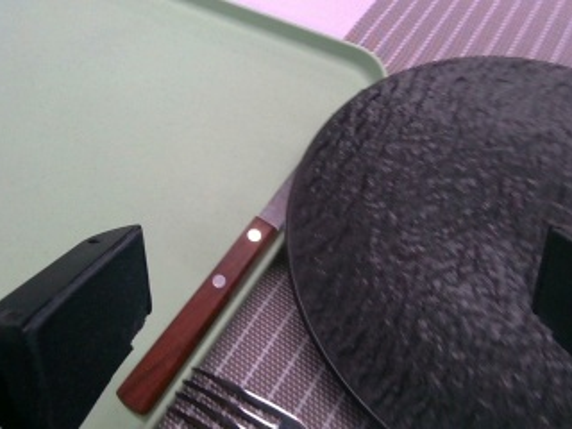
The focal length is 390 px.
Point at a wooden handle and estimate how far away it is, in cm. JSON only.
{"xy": [147, 381], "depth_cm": 15.8}
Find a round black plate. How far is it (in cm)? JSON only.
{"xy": [487, 147], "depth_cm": 19.9}
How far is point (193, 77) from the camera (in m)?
0.26
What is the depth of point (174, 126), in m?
0.24
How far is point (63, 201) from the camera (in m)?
0.22
